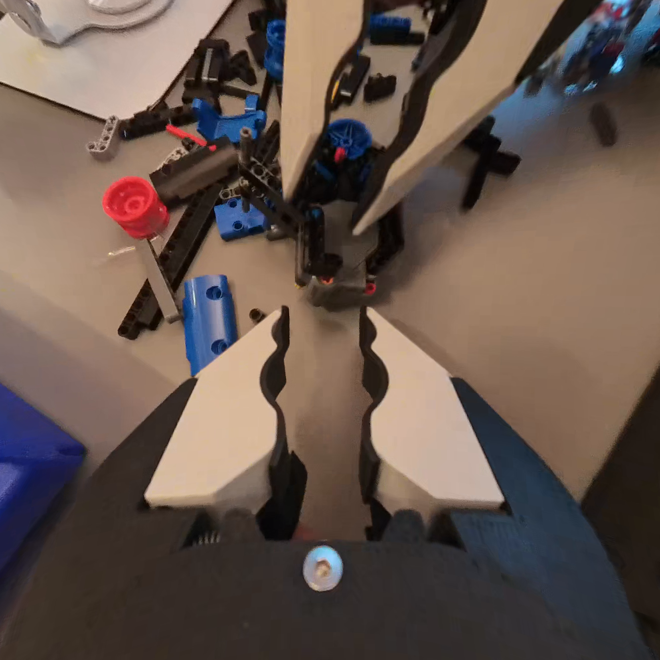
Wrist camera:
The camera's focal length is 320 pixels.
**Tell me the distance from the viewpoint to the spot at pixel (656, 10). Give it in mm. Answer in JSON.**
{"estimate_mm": 246}

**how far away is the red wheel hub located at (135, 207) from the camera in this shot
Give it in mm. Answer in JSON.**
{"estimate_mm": 200}

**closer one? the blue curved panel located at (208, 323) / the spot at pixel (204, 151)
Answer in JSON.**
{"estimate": "blue curved panel located at (208, 323)"}

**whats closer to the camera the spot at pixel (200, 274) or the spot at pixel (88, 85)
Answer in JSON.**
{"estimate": "spot at pixel (200, 274)"}

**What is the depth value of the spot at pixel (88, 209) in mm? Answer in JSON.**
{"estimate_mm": 214}

